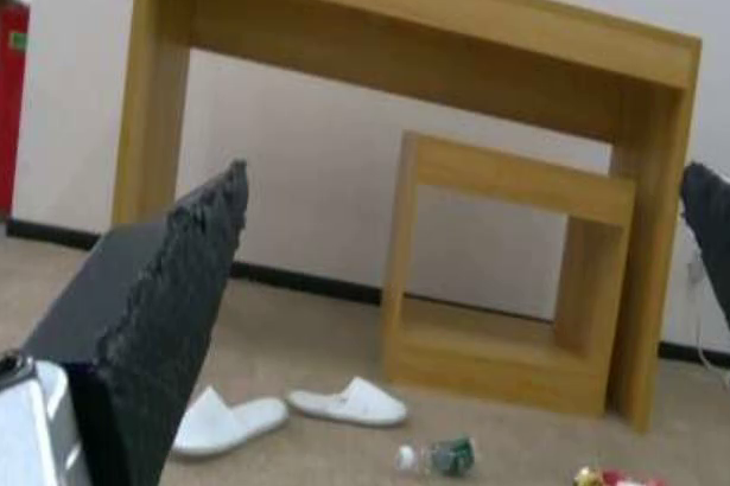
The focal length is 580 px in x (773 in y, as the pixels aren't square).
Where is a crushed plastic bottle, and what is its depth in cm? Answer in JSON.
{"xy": [446, 456], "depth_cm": 106.5}
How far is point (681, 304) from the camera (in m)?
2.118
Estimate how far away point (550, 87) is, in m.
1.681
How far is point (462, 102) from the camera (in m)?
1.703
